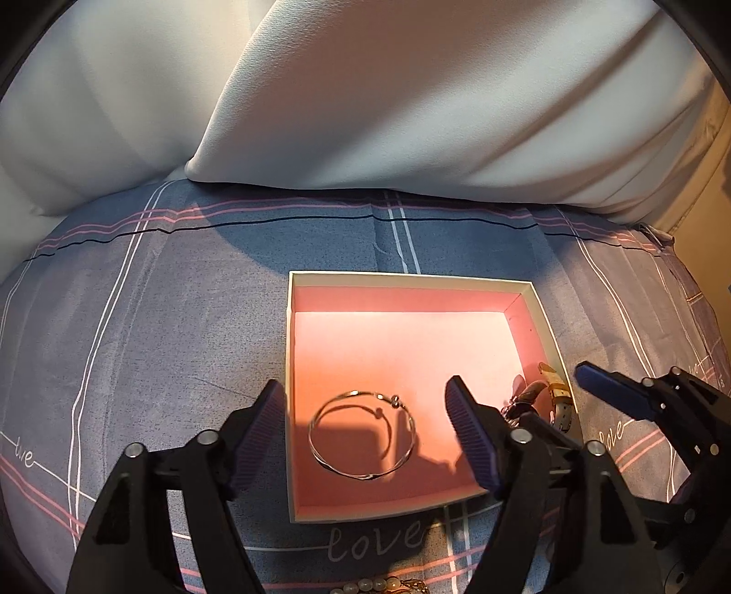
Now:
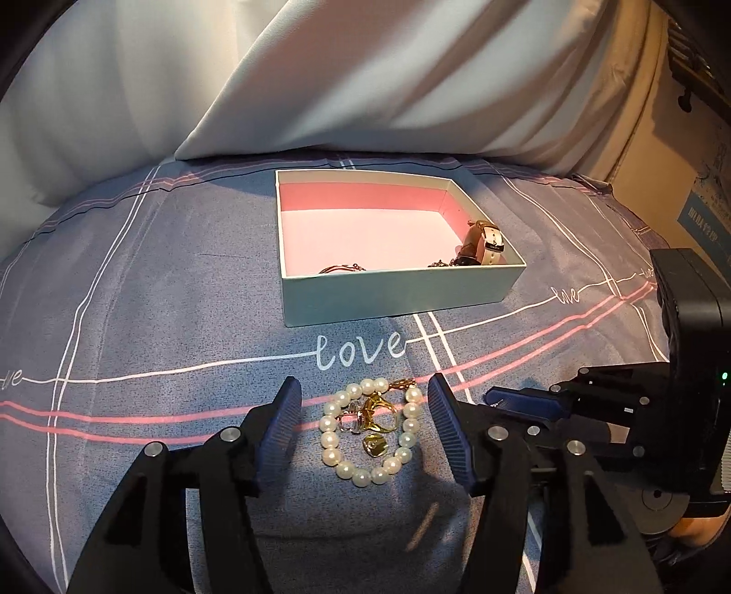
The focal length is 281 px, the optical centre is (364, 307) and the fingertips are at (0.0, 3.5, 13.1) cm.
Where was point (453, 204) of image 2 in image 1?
[525, 314]
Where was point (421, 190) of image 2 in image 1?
[487, 294]
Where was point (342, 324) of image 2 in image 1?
[360, 521]
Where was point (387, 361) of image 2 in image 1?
[400, 553]
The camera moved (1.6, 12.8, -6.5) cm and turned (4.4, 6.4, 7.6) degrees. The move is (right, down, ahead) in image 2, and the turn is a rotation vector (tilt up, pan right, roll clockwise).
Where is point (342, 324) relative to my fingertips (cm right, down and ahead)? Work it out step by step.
Match in image 1: (360, 521)
Lens distortion: too large to triangulate
Estimated depth: about 19.6 cm
Right of the camera = (x - centre x) * depth / focal length = (342 - 364) * 19.6 / 281 = -1.5 cm
Down from the camera = (y - centre y) * depth / focal length = (324 - 307) * 19.6 / 281 = 1.2 cm
From the fingertips = (right, down, depth) - fingertips = (-1.5, 1.2, 19.6) - (0.0, 3.5, 13.1) = (-1.5, -2.3, 6.5) cm
Between the fingers? no
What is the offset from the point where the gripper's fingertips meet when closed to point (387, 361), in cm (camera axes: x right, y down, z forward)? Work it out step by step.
Match in image 1: (400, 553)
Lens distortion: too large to triangulate
Estimated depth: about 18.4 cm
Right of the camera = (x - centre x) * depth / focal length = (387 - 364) * 18.4 / 281 = 1.5 cm
Down from the camera = (y - centre y) * depth / focal length = (361 - 307) * 18.4 / 281 = 3.5 cm
From the fingertips = (right, down, depth) - fingertips = (1.5, 3.5, 18.4) - (0.0, 3.5, 13.1) = (1.5, 0.0, 5.3) cm
Between the fingers? no
